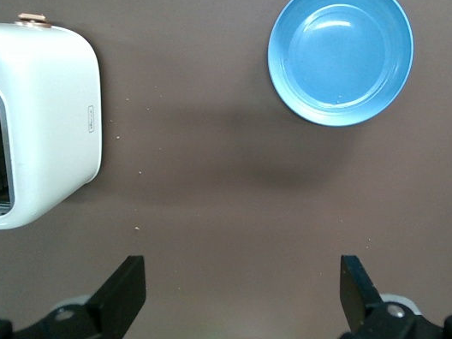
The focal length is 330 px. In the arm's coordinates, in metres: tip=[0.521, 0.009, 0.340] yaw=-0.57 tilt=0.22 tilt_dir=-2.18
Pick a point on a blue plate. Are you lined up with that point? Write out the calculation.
Blue plate: pixel (341, 50)
Going straight down, the gripper lands at: (259, 109)
Offset right in the image ≈ 0.117 m
Offset up in the image ≈ 0.084 m
Image right, in the arm's axes = (cos(yaw), sin(yaw)) = (cos(-0.57), sin(-0.57)) = (0.842, -0.540)
Image up, in the arm's axes = (-sin(yaw), cos(yaw)) = (0.540, 0.842)
Move = offset right × image right + offset up × image up = 0.117 × (0.842, -0.540) + 0.084 × (0.540, 0.842) = (0.144, 0.008) m
Goal = tip + move = (0.521, 0.009) + (0.144, 0.008) = (0.665, 0.017) m
Length of the move = √(0.144² + 0.008²) = 0.144 m
Lined up (within 0.02 m)? 0.144 ≥ 0.02, so no
